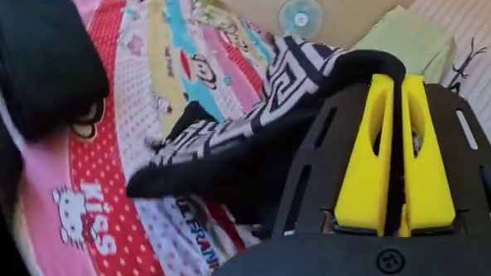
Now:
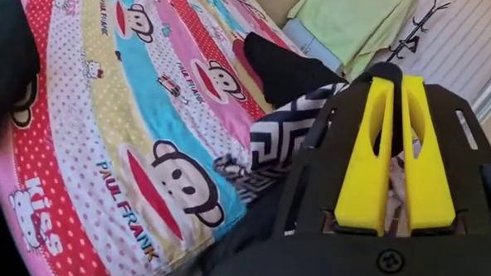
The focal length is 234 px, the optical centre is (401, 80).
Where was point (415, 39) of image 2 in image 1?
[456, 85]
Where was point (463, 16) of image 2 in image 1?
out of view
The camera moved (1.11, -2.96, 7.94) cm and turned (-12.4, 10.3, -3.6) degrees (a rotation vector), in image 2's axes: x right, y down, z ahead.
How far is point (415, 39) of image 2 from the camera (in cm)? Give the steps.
Match in image 1: (456, 85)
Lens distortion: small
With the camera's turn undone = (456, 85) rotated by (12.4, -10.3, 3.6) degrees = (415, 36)
Disparity in y = 36 − 39 = -3 px, too small to triangulate
Depth ≈ 306.5 cm
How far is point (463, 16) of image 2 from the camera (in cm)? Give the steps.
Match in image 1: out of view, so can't triangulate
Depth ≈ 317.4 cm
